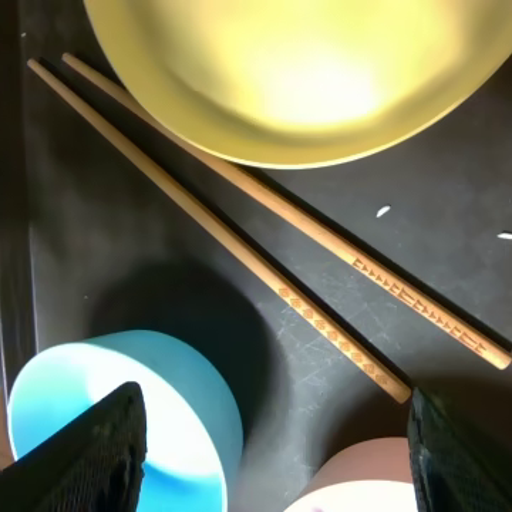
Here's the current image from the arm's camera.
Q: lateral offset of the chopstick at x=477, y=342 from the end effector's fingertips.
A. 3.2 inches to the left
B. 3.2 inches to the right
B.

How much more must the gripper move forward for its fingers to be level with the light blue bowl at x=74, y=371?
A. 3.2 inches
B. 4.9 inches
B.

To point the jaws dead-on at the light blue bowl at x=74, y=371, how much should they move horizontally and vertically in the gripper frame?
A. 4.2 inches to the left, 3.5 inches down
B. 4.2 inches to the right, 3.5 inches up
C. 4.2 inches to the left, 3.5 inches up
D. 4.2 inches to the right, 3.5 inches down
A.

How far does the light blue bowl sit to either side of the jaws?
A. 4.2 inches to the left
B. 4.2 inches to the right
A.

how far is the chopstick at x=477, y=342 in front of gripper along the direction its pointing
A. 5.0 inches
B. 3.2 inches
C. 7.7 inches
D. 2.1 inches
B.

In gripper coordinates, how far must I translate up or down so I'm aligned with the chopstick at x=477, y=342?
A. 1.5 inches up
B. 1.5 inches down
B.

